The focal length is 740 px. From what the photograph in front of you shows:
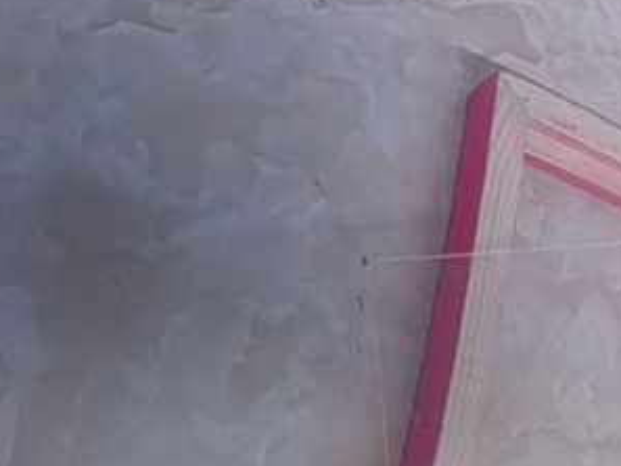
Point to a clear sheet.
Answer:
(389, 454)

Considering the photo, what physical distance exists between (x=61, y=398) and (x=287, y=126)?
11.1 centimetres

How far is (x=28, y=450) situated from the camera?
0.607ft

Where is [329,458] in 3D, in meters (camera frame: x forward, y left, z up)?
(0.214, -0.006, -0.067)

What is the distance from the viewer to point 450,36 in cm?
27.6

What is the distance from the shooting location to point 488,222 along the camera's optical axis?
0.257 meters

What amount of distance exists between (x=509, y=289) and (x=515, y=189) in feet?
0.124

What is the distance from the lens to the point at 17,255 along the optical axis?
19.8 centimetres

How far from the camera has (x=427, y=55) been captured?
0.881ft

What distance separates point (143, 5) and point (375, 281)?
118mm

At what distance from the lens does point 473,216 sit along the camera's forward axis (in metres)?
0.255

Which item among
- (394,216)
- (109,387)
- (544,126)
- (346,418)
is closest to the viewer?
(109,387)

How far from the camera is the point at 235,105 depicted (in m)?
0.235

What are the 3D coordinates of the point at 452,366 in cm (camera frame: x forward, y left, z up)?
(23.6, -4.7, -4.3)

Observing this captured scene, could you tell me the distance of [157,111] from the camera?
0.225 m

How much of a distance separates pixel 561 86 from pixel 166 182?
0.170m

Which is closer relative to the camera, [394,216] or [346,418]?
[346,418]

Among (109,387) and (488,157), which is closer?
(109,387)
